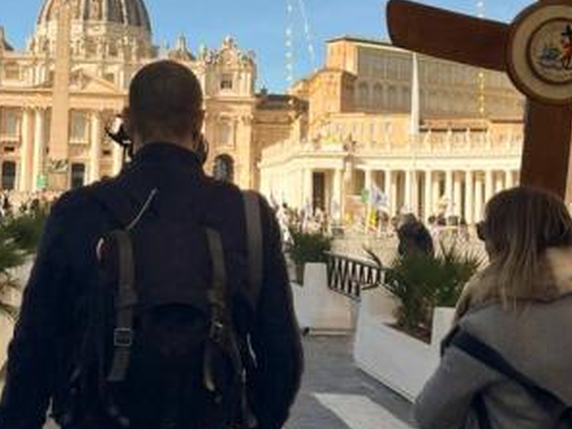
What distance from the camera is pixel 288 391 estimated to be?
206 centimetres

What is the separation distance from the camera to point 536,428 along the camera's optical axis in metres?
2.05

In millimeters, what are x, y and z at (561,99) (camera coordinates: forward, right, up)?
(4217, 1412, 591)

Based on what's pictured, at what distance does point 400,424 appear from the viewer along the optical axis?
6566 mm

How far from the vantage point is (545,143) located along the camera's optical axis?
4.40 meters

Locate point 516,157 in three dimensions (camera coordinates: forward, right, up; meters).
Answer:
(61.04, 17.20, 4.25)

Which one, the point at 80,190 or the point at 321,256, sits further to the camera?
the point at 321,256

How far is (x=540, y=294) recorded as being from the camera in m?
2.05

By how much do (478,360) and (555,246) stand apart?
37 centimetres

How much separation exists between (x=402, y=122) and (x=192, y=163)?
73.3 meters

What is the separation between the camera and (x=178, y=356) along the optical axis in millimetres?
1748

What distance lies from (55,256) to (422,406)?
1041 millimetres

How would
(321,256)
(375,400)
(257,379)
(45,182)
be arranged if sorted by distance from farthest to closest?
(45,182), (321,256), (375,400), (257,379)

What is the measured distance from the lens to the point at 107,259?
176 cm

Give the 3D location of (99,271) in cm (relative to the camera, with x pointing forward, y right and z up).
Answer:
(179, -43, -13)

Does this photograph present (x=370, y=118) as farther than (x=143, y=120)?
Yes

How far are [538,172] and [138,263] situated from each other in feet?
10.4

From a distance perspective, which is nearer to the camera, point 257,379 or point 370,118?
point 257,379

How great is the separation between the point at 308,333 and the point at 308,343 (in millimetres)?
840

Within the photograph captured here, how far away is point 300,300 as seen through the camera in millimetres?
12350

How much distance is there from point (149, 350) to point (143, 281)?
0.51ft

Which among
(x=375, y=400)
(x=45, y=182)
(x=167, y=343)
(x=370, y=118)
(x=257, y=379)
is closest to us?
(x=167, y=343)

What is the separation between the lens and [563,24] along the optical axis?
13.8 feet
